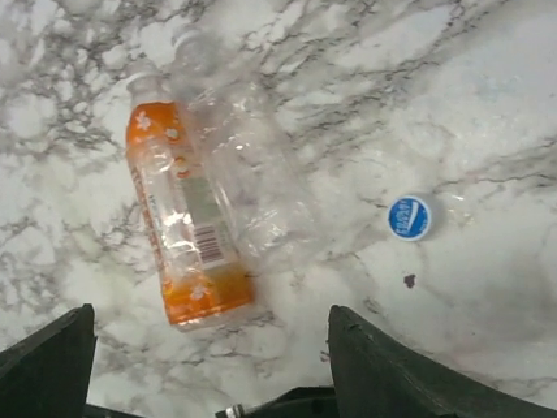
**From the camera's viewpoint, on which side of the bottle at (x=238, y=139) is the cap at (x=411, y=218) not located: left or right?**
Left.

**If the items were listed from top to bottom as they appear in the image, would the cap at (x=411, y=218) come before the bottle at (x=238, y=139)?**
No.

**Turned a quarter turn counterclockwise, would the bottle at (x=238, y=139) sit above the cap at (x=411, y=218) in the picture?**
No.

